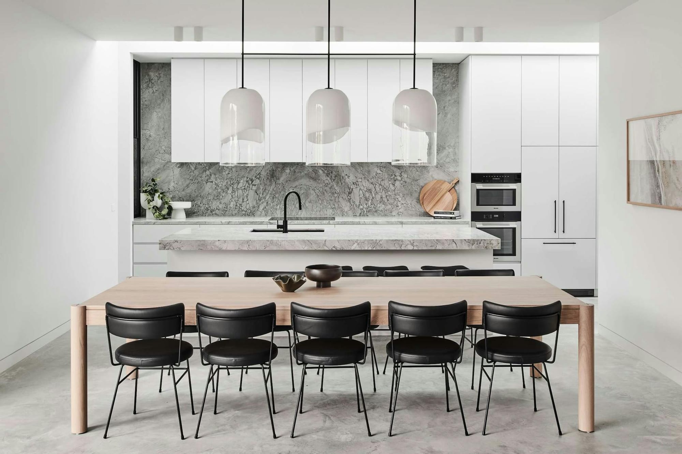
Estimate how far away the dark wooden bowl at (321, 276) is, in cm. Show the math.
Edges: (304, 274), (342, 274)
Real size: about 24.4 cm
Apparent size = 342 - 304 = 38 px
Focal length: about 550 px
Depth = focal length * real size / apparent size = 550 * 24.4 / 38 = 353.2 cm
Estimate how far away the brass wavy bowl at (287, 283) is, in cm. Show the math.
Edges: (274, 281), (306, 278)
Real size: about 20.4 cm
Apparent size = sqrt((306 - 274)^2 + (281 - 278)^2) = 32 px
Depth = focal length * real size / apparent size = 550 * 20.4 / 32 = 350.6 cm
